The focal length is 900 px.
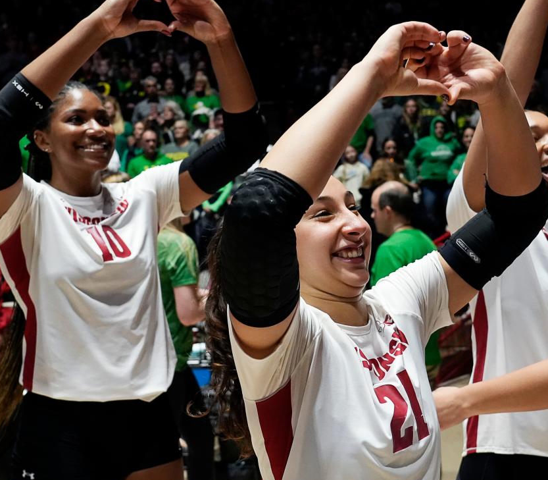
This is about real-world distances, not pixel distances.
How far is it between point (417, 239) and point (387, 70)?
330 cm

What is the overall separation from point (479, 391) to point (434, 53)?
65 centimetres

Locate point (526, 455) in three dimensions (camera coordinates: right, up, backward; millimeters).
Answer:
(656, -560, -2316)

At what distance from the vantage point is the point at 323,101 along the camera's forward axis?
4.40 feet

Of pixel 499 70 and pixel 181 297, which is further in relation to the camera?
pixel 181 297

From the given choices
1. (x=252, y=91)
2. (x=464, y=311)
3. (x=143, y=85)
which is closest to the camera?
(x=252, y=91)

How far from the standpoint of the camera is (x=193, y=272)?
4.12 metres

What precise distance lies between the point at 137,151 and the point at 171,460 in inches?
307

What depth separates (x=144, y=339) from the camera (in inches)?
95.2

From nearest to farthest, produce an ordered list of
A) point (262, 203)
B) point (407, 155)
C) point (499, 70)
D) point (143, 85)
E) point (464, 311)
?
1. point (262, 203)
2. point (499, 70)
3. point (464, 311)
4. point (407, 155)
5. point (143, 85)

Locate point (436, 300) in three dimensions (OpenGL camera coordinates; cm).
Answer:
(34, -13, -185)

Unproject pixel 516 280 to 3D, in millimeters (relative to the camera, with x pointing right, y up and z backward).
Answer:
(648, -108, -2383)

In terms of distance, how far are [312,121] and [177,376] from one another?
3.24 m

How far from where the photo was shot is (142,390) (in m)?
2.37

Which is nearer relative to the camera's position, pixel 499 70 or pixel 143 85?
pixel 499 70

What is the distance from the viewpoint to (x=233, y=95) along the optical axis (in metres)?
2.53

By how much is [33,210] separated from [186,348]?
6.86 ft

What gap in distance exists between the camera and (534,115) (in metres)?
2.59

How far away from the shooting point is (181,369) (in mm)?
4373

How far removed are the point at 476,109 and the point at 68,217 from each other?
28.5ft

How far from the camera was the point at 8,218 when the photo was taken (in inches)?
90.5

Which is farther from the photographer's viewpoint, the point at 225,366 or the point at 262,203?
the point at 225,366

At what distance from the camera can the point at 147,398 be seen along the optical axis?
2.39 meters
